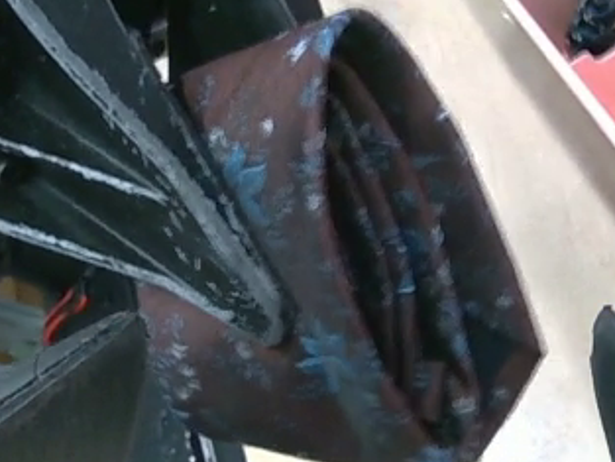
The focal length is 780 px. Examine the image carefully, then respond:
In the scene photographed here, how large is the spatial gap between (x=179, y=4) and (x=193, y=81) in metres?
0.039

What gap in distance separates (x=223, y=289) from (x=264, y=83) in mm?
44

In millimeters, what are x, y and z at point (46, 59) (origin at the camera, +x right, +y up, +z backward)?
(-53, 35, -162)

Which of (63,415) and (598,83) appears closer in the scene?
(63,415)

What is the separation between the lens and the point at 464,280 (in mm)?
171

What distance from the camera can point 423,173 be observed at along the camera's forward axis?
0.558ft

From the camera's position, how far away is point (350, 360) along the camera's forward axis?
0.487 feet

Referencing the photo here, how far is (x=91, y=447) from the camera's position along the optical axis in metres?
0.123

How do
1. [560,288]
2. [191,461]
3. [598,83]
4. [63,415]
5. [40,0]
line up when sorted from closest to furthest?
[63,415] → [40,0] → [598,83] → [560,288] → [191,461]

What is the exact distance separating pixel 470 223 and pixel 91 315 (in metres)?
0.382

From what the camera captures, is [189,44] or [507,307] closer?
[507,307]

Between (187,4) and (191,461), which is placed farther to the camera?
(191,461)

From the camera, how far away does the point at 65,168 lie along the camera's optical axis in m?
0.174

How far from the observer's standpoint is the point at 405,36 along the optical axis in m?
0.458

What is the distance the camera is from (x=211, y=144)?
153 millimetres

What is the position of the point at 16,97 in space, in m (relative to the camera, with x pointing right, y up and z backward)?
(-0.061, 0.028, -0.169)

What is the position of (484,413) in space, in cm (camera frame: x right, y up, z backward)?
(4.0, -4.1, -17.0)

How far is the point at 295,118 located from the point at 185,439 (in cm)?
33.8

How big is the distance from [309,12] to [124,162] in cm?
5.5

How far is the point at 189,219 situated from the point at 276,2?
5.3cm

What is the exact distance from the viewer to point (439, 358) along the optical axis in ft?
0.558

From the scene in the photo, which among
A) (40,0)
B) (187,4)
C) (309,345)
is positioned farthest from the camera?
(187,4)

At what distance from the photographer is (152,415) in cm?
45.9
